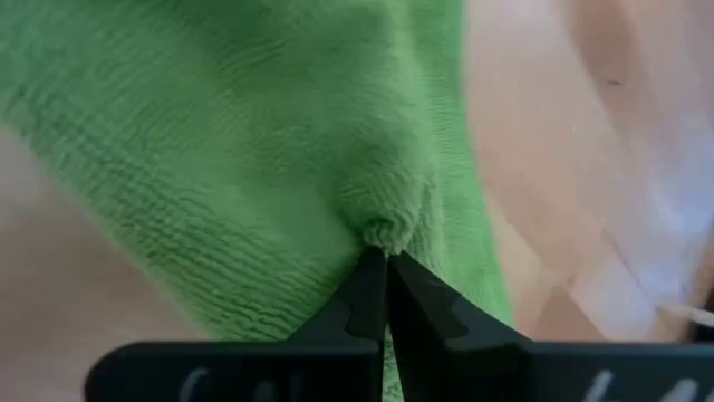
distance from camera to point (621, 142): 8.4 inches
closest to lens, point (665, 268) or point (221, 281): point (221, 281)
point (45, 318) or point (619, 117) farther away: point (619, 117)
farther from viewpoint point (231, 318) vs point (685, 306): point (685, 306)
